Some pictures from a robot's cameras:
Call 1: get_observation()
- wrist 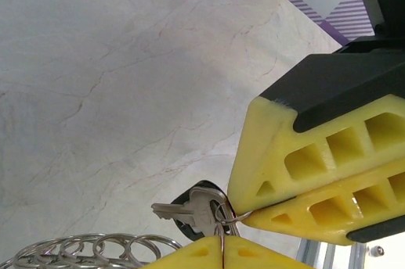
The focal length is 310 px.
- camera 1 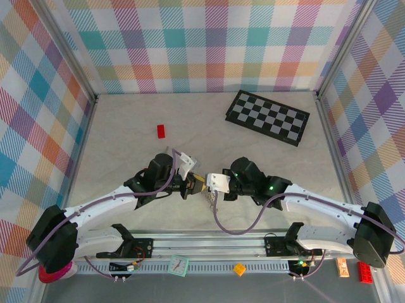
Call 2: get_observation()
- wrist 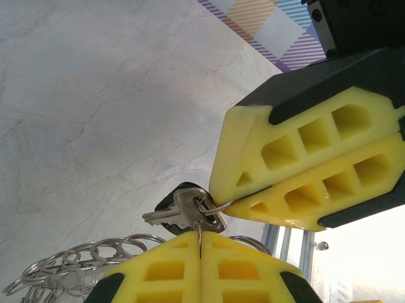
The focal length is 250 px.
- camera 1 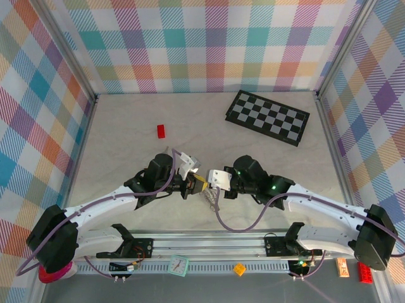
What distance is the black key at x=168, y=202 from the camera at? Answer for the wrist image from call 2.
about 11.2 centimetres
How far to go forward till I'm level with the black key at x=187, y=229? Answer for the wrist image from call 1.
about 3.2 centimetres
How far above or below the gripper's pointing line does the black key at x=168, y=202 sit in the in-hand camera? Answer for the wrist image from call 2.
up by 0.3 centimetres
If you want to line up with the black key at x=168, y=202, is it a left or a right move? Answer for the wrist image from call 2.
left
